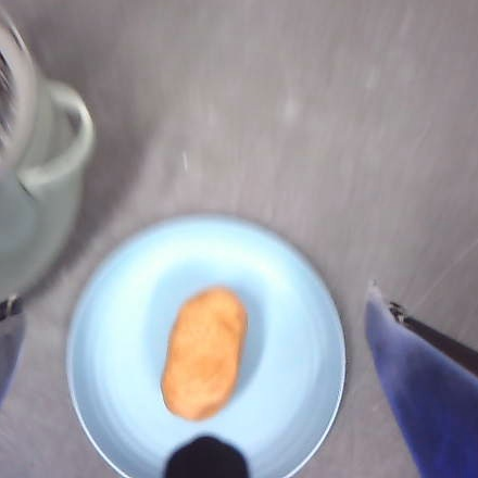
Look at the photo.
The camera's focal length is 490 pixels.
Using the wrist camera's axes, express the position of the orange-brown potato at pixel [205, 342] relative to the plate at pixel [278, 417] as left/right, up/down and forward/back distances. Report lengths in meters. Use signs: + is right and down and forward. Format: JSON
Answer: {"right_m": -0.053, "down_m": -0.062, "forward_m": -0.030}
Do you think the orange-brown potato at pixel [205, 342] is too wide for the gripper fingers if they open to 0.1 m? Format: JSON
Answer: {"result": false}
